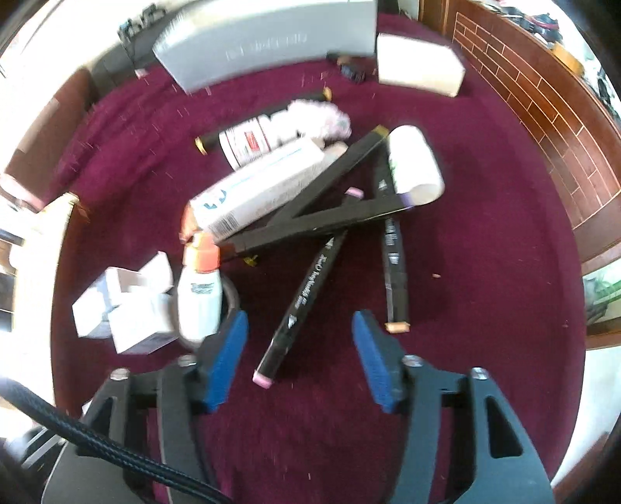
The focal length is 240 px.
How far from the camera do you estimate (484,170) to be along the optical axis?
17.7cm

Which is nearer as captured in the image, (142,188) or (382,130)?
(382,130)

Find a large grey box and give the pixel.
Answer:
(268, 43)

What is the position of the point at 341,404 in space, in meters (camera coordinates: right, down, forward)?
(0.029, 0.105, 0.143)

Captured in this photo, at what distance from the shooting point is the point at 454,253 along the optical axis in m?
0.162

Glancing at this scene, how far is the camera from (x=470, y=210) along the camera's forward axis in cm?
16.9

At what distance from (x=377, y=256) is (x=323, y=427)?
0.134 metres

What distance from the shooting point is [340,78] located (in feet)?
0.798

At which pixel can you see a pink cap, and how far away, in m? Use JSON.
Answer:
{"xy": [262, 379], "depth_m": 0.141}

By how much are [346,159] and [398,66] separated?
0.547 feet

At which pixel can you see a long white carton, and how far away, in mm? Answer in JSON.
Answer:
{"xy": [260, 190], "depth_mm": 182}

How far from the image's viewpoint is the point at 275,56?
0.240m

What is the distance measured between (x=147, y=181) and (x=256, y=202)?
0.170m

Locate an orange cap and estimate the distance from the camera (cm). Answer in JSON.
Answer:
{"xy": [202, 256], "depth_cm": 14.4}

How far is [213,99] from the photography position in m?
0.268

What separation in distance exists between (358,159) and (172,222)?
7.18 inches

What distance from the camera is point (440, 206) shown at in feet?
0.573

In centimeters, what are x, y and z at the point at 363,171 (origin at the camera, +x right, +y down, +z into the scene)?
(5.4, -7.4, 19.5)

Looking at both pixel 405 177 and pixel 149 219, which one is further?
pixel 149 219

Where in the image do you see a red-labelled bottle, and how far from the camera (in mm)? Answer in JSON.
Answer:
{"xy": [252, 144], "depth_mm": 196}

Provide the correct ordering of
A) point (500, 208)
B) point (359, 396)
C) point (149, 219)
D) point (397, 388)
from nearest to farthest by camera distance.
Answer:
point (397, 388) → point (359, 396) → point (500, 208) → point (149, 219)

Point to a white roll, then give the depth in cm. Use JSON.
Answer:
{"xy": [415, 163], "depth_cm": 15.3}

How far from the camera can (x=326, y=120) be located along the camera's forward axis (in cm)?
19.7
